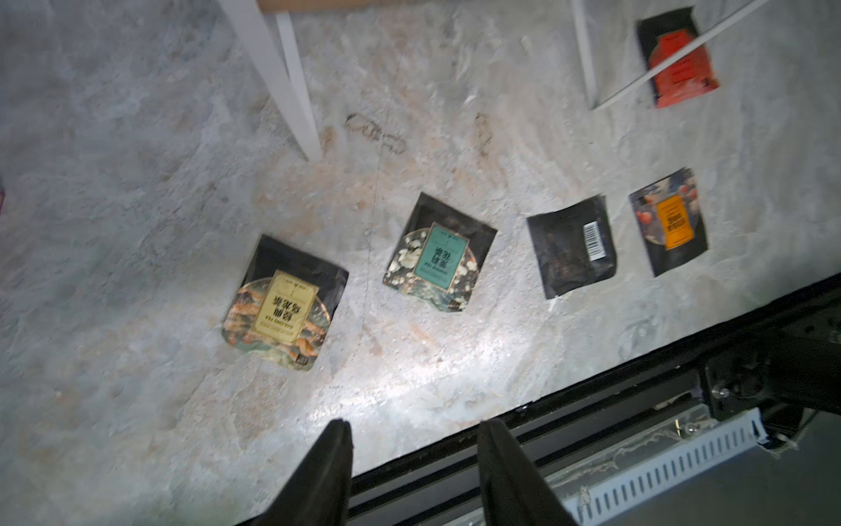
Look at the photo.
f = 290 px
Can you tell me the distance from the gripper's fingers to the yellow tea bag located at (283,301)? ~192 mm
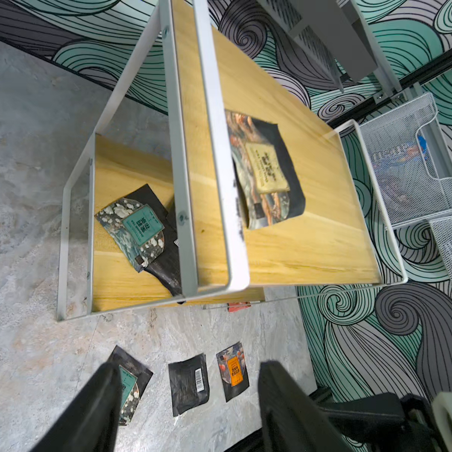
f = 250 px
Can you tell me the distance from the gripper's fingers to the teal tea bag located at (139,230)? ~221 mm
